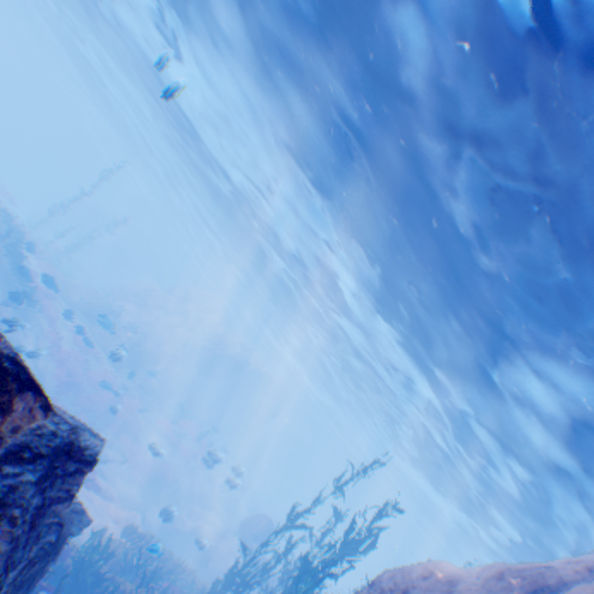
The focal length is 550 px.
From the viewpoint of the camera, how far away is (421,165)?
12.5m

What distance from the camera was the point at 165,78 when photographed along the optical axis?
26.9 meters

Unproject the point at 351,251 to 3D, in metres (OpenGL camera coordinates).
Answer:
(2.09, 1.60, -20.26)

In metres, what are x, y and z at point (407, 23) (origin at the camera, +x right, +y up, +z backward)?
(2.02, 4.82, -9.97)

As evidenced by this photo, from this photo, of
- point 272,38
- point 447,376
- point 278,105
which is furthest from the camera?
point 447,376

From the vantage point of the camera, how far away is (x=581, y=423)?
44.2 ft

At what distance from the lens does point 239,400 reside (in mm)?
46819

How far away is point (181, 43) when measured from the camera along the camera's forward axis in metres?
21.7

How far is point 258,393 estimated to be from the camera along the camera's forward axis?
47.5 meters

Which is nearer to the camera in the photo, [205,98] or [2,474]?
[2,474]

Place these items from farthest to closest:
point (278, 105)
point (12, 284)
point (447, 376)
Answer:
point (12, 284) → point (447, 376) → point (278, 105)

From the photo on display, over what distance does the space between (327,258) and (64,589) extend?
15351 millimetres

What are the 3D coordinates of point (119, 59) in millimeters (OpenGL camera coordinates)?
(-9728, 13173, -32949)

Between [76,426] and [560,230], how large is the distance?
8920mm

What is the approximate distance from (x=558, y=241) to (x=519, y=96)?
2823 mm

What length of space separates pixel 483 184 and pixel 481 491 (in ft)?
67.9

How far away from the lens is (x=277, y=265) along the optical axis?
3299 cm

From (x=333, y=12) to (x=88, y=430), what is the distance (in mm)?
10565

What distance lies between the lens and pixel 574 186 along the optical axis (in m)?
8.82

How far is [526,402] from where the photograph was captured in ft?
51.0

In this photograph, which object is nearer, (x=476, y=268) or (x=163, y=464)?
(x=476, y=268)

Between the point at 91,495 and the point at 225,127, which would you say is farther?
the point at 225,127

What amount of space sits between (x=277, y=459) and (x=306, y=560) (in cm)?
5538
